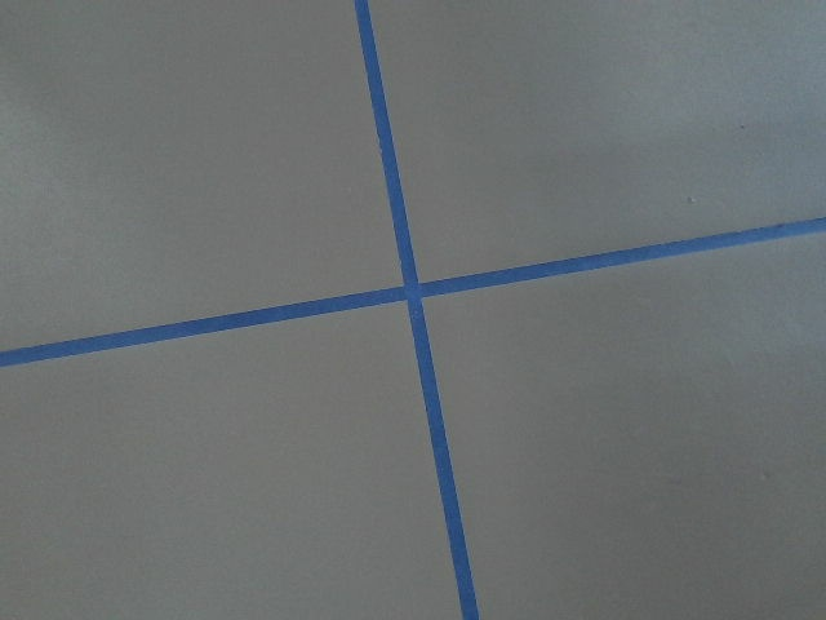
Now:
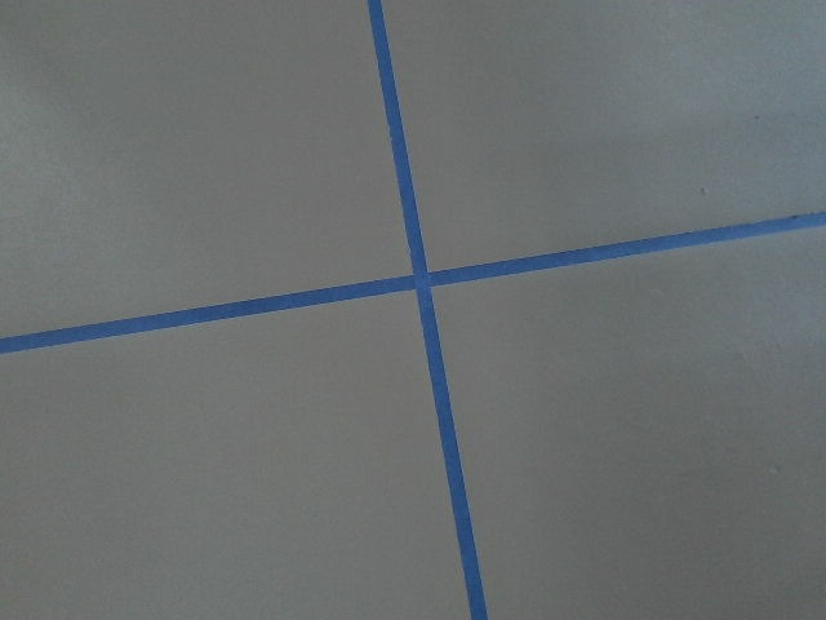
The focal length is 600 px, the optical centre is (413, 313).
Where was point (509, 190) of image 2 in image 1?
[498, 201]
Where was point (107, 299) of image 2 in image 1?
[100, 312]
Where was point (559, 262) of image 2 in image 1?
[549, 272]
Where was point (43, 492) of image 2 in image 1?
[36, 506]
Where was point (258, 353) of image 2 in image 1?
[251, 365]
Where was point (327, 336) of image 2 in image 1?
[319, 348]
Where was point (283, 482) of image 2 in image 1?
[276, 494]
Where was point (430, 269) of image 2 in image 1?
[420, 280]
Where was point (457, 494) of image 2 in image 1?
[449, 503]
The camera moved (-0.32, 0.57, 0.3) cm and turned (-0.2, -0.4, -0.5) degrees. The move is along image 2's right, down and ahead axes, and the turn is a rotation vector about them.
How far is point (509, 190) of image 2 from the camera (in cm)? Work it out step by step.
Same point in image 1: (498, 201)
Lens distortion: small
Without the rotation = (498, 201) rotated by (0.2, 0.4, 0.5) degrees = (503, 199)
Parallax in y = 199 − 190 = 9 px, too small to triangulate
Depth by eye ≈ 41.6 cm
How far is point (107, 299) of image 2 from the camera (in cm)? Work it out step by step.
Same point in image 1: (100, 312)
Lens distortion: small
Without the rotation = (100, 312) rotated by (0.2, 0.4, 0.5) degrees = (105, 307)
Parallax in y = 307 − 299 = 8 px, too small to triangulate
Depth by eye ≈ 39.5 cm
